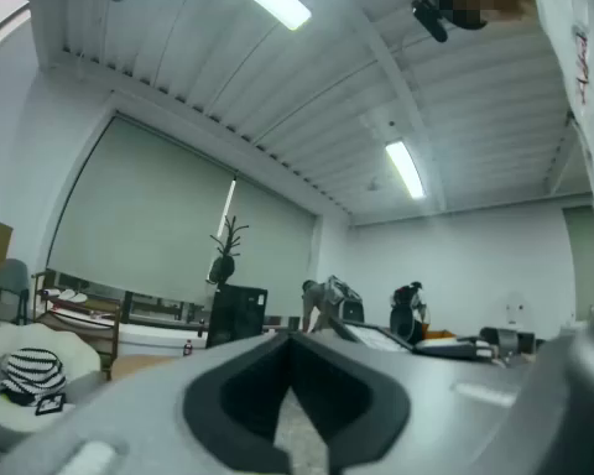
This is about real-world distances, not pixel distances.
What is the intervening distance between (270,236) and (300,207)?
96.4 cm

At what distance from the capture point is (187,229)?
208.2cm

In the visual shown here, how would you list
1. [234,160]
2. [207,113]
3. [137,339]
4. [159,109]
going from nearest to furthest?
[137,339], [159,109], [207,113], [234,160]

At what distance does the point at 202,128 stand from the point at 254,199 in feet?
4.20

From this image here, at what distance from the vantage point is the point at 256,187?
114.45 inches

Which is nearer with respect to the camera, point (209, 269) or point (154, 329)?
point (154, 329)

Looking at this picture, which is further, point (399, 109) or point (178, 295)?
point (178, 295)

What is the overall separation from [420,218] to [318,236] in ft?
6.87

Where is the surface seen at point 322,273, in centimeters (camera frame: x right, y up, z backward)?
(49.1, -69.7, -352.1)

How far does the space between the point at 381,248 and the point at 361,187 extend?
1.38 meters

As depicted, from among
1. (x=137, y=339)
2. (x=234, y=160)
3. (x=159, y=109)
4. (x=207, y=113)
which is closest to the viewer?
(x=137, y=339)

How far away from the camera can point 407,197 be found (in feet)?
10.50

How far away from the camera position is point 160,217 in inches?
72.95

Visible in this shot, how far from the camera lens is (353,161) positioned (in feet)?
8.68

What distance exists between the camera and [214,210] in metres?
2.37

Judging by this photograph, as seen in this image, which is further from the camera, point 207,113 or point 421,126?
point 207,113

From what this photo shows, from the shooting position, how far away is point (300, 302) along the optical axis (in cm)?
331.0

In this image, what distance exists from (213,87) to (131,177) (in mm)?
1399

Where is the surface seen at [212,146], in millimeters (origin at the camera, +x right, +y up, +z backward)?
(-1128, 1250, -2235)

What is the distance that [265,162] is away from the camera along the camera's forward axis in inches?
105.80

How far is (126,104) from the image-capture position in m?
1.43

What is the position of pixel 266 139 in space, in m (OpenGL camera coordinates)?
(-0.404, 1.384, -2.417)

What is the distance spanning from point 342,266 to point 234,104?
3.54 metres
